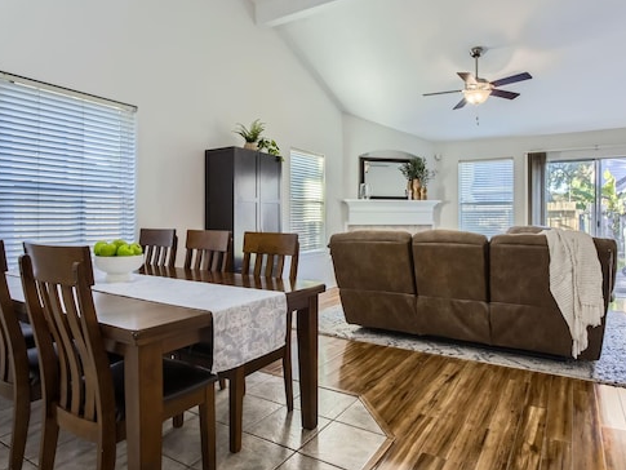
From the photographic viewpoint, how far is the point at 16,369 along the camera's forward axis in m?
1.75

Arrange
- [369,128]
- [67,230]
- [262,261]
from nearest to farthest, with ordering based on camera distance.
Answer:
1. [262,261]
2. [67,230]
3. [369,128]

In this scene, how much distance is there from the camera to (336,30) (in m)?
4.87

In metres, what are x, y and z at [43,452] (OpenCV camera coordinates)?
(-1.01, 0.82, 1.65)

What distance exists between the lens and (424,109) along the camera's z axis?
6091mm

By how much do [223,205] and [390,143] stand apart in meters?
3.80

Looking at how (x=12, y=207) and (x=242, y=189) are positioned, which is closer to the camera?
(x=12, y=207)

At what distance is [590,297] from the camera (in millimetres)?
2778

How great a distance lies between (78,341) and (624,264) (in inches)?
285

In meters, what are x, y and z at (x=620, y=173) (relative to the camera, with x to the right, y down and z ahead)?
(4.68, -0.93, 6.04)

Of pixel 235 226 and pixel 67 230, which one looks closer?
pixel 67 230

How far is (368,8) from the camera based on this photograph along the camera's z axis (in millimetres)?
4367

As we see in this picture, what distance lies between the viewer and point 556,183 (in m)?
6.50

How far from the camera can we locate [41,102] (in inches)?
123

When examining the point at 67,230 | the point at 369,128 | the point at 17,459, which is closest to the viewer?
the point at 17,459

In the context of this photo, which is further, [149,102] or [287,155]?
[287,155]

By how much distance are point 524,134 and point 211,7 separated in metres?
5.15

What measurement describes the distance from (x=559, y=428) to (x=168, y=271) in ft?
7.97

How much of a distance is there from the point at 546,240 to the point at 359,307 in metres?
1.72

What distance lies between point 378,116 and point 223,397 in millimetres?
5195

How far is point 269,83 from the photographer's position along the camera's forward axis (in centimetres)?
514

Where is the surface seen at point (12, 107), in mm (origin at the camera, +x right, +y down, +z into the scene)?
(-2084, -888, 2968)

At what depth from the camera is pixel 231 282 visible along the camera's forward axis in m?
2.27
